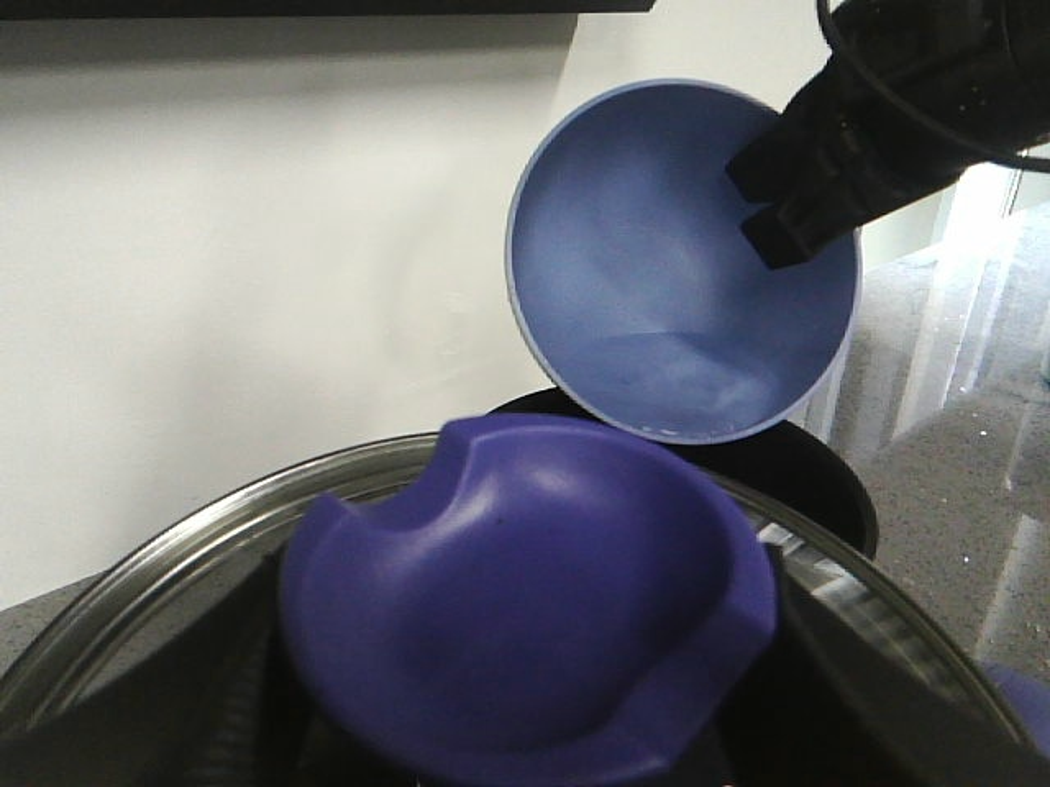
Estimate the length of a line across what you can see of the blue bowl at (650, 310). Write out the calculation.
Actual span ≈ 14.6 cm
Edge pixels: (576, 110), (773, 422)
Apparent span = sqrt((773 - 576)^2 + (422 - 110)^2) = 369 px
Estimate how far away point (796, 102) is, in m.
0.300
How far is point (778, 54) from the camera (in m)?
0.685
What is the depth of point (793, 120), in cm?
29.8
